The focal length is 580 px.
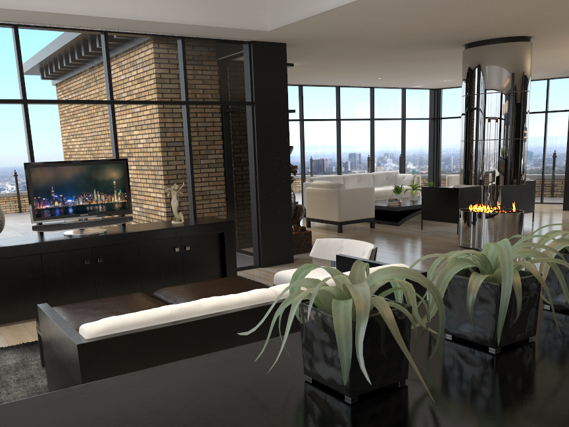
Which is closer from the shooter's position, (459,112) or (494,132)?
(494,132)

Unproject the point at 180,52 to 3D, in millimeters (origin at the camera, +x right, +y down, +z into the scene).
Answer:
(-1160, -1779, 6683)

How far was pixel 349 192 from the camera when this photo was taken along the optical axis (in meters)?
10.1

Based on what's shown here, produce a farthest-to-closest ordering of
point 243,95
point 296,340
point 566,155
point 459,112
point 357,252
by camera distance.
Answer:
1. point 459,112
2. point 566,155
3. point 243,95
4. point 357,252
5. point 296,340

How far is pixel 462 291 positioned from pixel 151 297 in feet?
11.0

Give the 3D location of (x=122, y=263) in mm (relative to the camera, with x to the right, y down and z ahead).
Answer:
(-1610, 498, 5750)

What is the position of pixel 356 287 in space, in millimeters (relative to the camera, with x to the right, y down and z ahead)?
(125, 127, 995)

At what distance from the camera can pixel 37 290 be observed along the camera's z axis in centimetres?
532

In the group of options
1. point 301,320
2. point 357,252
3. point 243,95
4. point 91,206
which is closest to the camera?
point 301,320

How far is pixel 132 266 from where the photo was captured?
5806 mm

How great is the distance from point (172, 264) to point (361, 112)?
8.34 metres

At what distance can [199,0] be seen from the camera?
608cm

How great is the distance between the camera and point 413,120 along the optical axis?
1426cm

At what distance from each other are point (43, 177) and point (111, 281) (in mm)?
1168

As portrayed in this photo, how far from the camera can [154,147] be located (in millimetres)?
6586

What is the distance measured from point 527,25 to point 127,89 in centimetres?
454

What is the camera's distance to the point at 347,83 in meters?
12.5

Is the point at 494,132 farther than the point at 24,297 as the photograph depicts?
Yes

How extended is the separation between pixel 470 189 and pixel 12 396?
305 inches

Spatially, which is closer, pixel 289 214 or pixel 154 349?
pixel 154 349

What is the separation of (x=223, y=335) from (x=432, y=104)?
12.9 meters

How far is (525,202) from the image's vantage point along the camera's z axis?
34.0 feet

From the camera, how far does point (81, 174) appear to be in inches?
224
